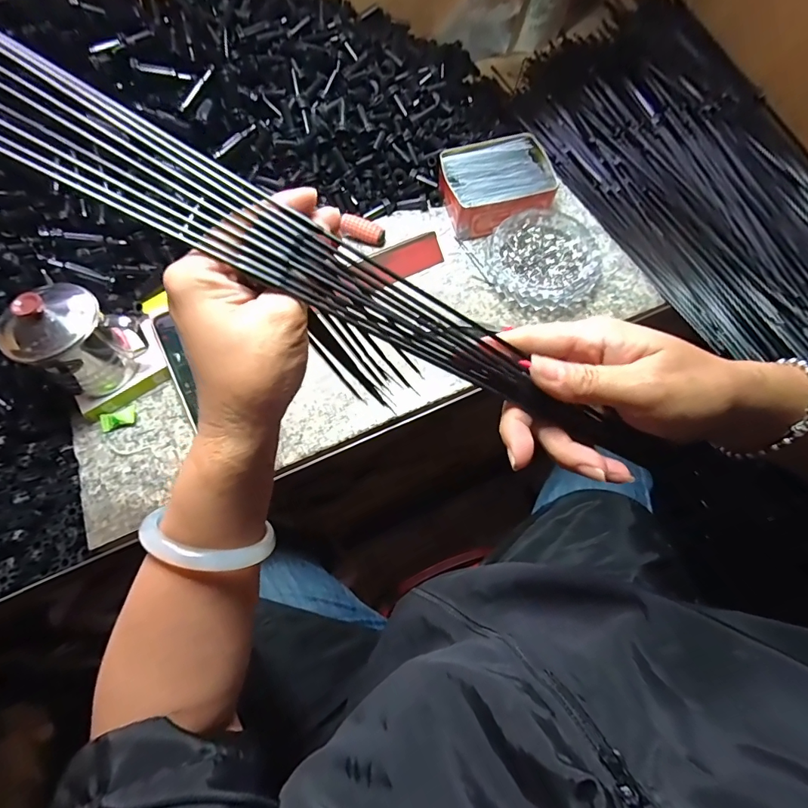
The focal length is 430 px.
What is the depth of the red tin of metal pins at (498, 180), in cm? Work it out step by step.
Endpoints: (444, 201), (552, 165)
Actual span ≈ 13.8 cm
Apparent span = √((552 − 444)² + (201 − 165)²) = 114 px
Distance from the camera = focal length × actual span ÷ apparent span = 430 × 13.8 ÷ 114 = 52.1 cm
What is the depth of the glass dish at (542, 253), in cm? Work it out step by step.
Endpoints: (484, 259), (602, 260)
Actual span ≈ 13.2 cm
Apparent span = √((602 − 484)² + (260 − 259)²) = 118 px
Distance from the camera = focal length × actual span ÷ apparent span = 430 × 13.2 ÷ 118 = 48.1 cm
